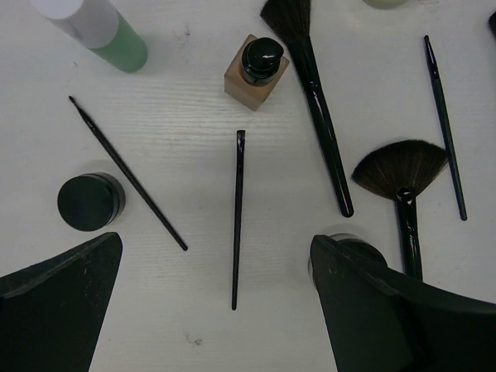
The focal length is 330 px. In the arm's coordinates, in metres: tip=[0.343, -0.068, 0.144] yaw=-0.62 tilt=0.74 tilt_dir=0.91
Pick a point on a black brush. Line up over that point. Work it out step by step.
Black brush: at (286, 16)
Spot straight below the gripper: (216, 200)
Error right in the image ≈ 0.053 m
Error up in the image ≈ 0.144 m
Image right, in the arm's axes = (cos(yaw), sin(yaw)) = (cos(-0.62), sin(-0.62)) = (0.814, -0.581)
Image up, in the arm's axes = (-sin(yaw), cos(yaw)) = (0.581, 0.814)
Move = error right * image right + error up * image up = 0.053 * (0.814, -0.581) + 0.144 * (0.581, 0.814) = (0.127, 0.086) m
Goal = tip + move = (0.343, -0.068) + (0.127, 0.086) = (0.470, 0.018) m
Length of the move = sqrt(0.127^2 + 0.086^2) = 0.153 m
Already lined up (within 0.02 m)? 0.153 >= 0.02, so no
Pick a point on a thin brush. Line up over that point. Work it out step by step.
Thin brush: at (86, 118)
Spot straight below the gripper: (216, 200)
Error right in the image ≈ -0.108 m
Error up in the image ≈ 0.069 m
Image right, in the arm's axes = (cos(yaw), sin(yaw)) = (cos(-0.62), sin(-0.62)) = (0.814, -0.581)
Image up, in the arm's axes = (-sin(yaw), cos(yaw)) = (0.581, 0.814)
Move = error right * image right + error up * image up = -0.108 * (0.814, -0.581) + 0.069 * (0.581, 0.814) = (-0.048, 0.119) m
Goal = tip + move = (0.343, -0.068) + (-0.048, 0.119) = (0.295, 0.051) m
Length of the move = sqrt((-0.048)^2 + 0.119^2) = 0.128 m
Already lined up (within 0.02 m)? 0.128 >= 0.02, so no
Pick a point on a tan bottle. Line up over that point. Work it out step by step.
Tan bottle: at (259, 64)
Spot straight below the gripper: (216, 200)
Error right in the image ≈ 0.024 m
Error up in the image ≈ 0.088 m
Image right, in the arm's axes = (cos(yaw), sin(yaw)) = (cos(-0.62), sin(-0.62)) = (0.814, -0.581)
Image up, in the arm's axes = (-sin(yaw), cos(yaw)) = (0.581, 0.814)
Move = error right * image right + error up * image up = 0.024 * (0.814, -0.581) + 0.088 * (0.581, 0.814) = (0.071, 0.058) m
Goal = tip + move = (0.343, -0.068) + (0.071, 0.058) = (0.414, -0.010) m
Length of the move = sqrt(0.071^2 + 0.058^2) = 0.092 m
Already lined up (within 0.02 m)? 0.092 >= 0.02, so no
